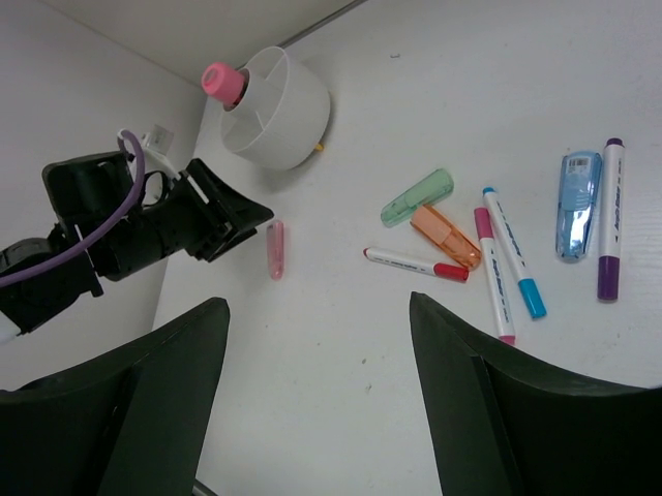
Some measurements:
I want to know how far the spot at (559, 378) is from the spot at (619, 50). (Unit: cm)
Close to 36.9 centimeters.
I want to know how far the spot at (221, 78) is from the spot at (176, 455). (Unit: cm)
Close to 47.6 centimeters.
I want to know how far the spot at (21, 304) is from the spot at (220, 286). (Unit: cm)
Close to 33.4 centimeters.
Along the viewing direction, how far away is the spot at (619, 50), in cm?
Around 32.7 centimeters.
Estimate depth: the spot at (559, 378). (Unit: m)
The spot at (559, 378) sits about 0.072 meters away.
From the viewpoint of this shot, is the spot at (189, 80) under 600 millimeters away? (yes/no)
No
